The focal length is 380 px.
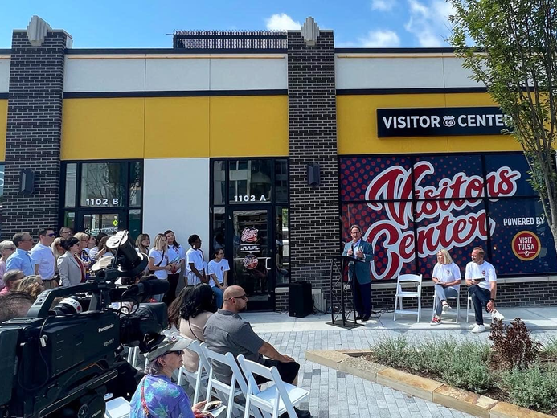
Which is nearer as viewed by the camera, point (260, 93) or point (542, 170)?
point (542, 170)

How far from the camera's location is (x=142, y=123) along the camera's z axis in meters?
8.92

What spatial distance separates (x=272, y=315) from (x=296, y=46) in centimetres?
607

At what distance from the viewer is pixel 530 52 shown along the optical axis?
14.2ft

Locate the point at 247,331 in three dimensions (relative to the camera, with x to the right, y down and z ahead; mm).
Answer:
(-272, 1124, 3549)

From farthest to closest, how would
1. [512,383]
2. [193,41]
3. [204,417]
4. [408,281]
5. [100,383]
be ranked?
[193,41] > [408,281] > [512,383] > [204,417] > [100,383]

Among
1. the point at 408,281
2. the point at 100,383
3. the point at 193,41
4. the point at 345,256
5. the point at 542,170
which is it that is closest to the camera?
the point at 100,383

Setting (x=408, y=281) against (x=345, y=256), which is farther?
(x=408, y=281)

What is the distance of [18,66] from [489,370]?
35.0ft

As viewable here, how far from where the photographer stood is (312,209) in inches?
333

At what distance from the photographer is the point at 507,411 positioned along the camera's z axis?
3343mm

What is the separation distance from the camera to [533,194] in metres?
8.45

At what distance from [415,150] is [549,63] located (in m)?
4.39

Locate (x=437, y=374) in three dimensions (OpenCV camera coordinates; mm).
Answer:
(1841, 1906, 4320)

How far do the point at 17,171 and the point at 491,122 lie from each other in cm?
1063

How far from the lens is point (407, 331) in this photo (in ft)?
21.8

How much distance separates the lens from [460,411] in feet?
12.0

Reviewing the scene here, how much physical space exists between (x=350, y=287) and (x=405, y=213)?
7.45 ft

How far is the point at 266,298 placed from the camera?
862 cm

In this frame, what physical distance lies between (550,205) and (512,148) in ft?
16.1

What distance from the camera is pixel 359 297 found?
760 centimetres

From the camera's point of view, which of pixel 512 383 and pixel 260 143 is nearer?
pixel 512 383

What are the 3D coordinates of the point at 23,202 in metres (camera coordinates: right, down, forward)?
(-5.46, -0.13, 8.67)
